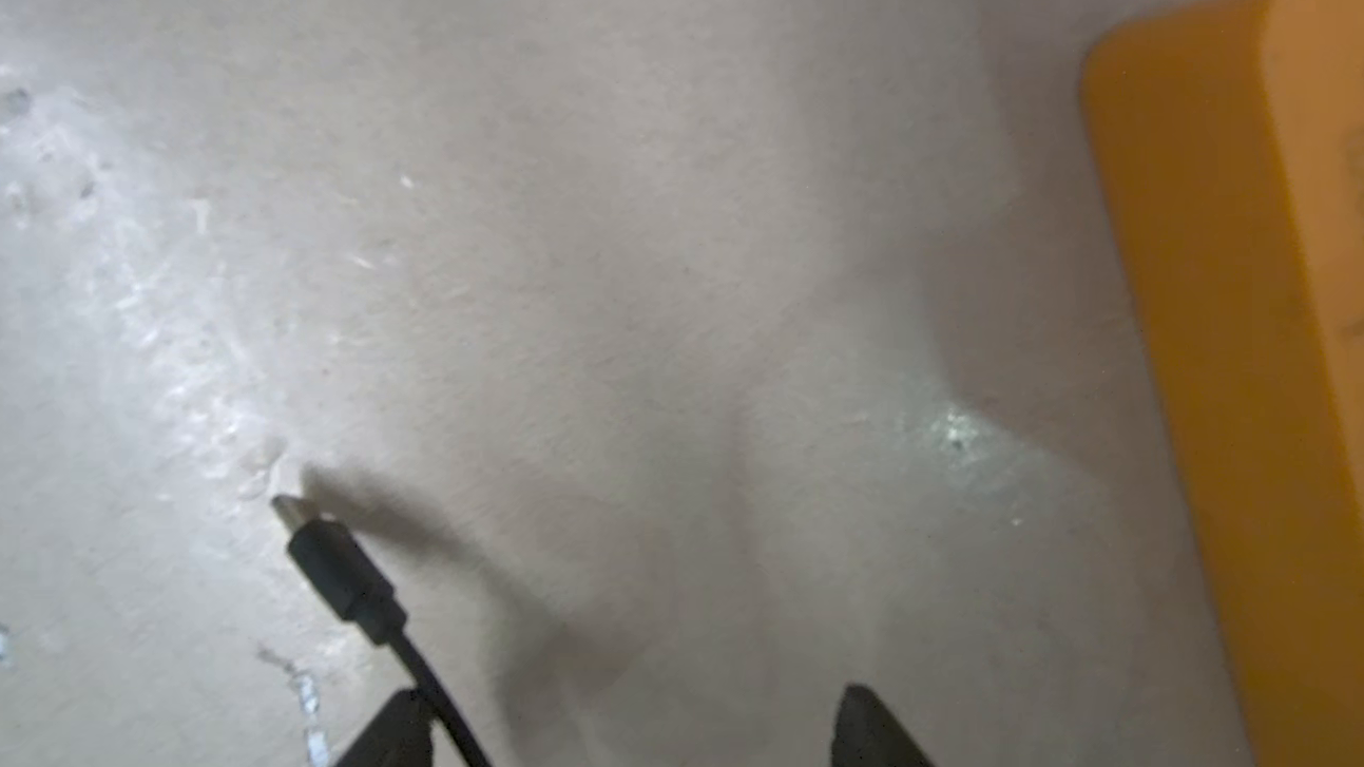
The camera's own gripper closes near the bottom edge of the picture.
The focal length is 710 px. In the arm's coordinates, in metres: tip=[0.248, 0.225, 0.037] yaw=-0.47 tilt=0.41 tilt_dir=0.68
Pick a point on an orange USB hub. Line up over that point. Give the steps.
Orange USB hub: at (1344, 127)
Going straight down, the gripper lands at: (609, 636)
Gap right in the image ≈ 0.095 m
Gap up in the image ≈ 0.078 m
Image right, in the arm's axes = (cos(yaw), sin(yaw)) = (cos(-0.47), sin(-0.47)) = (0.892, -0.453)
Image up, in the arm's axes = (-sin(yaw), cos(yaw)) = (0.453, 0.892)
Move = gap right × image right + gap up × image up = 0.095 × (0.892, -0.453) + 0.078 × (0.453, 0.892) = (0.120, 0.027) m
Goal = tip + move = (0.248, 0.225) + (0.120, 0.027) = (0.368, 0.252) m
Length of the move = √(0.120² + 0.027²) = 0.123 m
Already lined up (within 0.02 m)? 0.123 ≥ 0.02, so no
